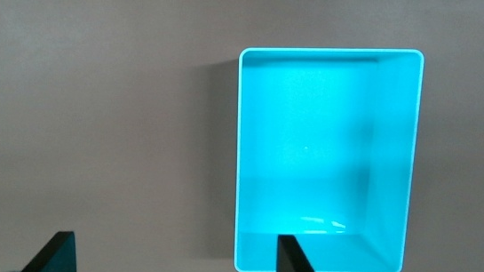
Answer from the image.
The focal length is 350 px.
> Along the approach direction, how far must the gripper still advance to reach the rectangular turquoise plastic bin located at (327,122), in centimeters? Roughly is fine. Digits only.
39
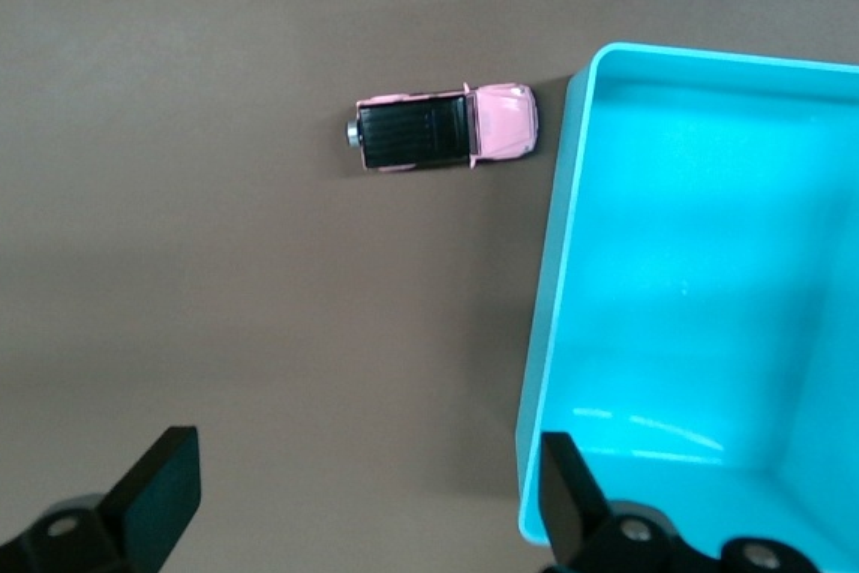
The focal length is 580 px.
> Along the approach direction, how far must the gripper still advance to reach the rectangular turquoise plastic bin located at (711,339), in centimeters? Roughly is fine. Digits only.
28
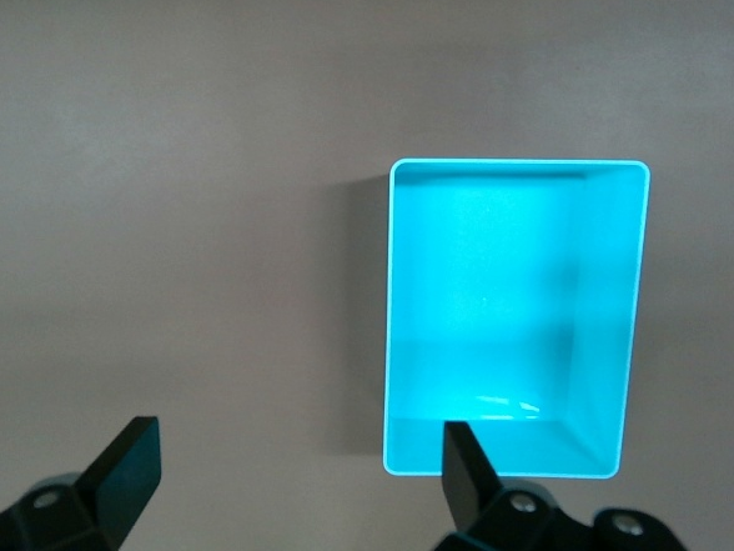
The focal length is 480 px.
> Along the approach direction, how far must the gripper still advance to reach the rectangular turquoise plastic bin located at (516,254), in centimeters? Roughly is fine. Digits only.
39
